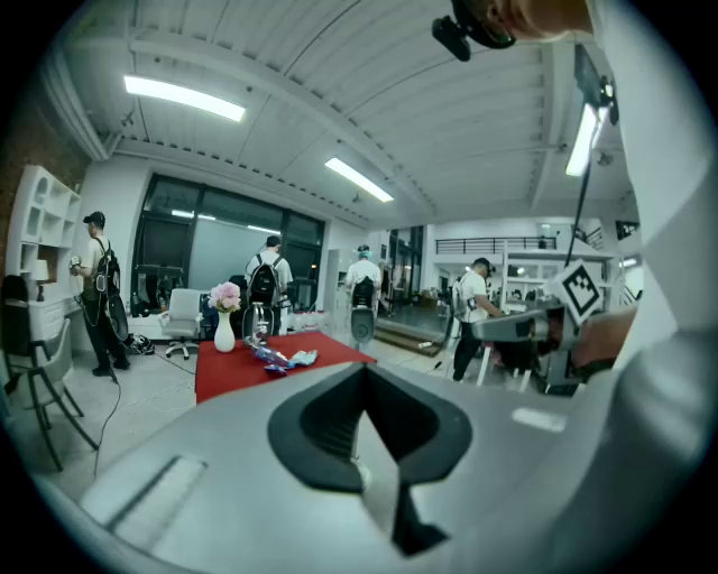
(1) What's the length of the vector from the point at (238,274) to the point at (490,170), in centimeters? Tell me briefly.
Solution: Straight-line distance, the point at (238,274) to the point at (490,170): 436.3 centimeters.
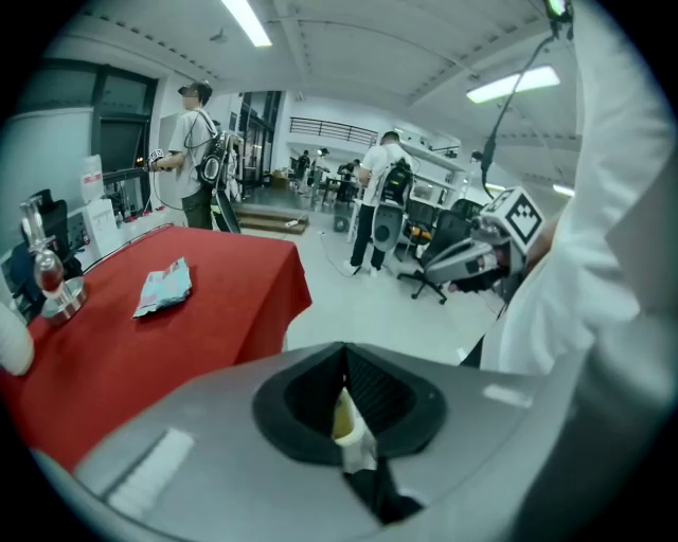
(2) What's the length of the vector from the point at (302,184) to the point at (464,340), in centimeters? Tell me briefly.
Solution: Straight-line distance, the point at (302,184) to the point at (464,340): 498.2 centimeters.
